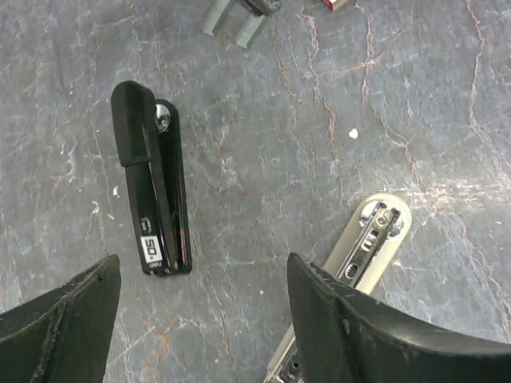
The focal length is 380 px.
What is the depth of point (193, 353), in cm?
29.5
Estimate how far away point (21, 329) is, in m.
0.079
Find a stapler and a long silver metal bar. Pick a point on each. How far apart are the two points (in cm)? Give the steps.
Stapler: at (147, 133), depth ~ 27.7 cm
Long silver metal bar: at (378, 227), depth ~ 24.1 cm
Offset across the image ~ 16.7 cm
Depth offset = 27.7 - 24.1 = 3.6 cm
Distance = sqrt(offset across the image**2 + depth offset**2) = sqrt(16.7**2 + 3.6**2) = 17.1 cm
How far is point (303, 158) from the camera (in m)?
0.291
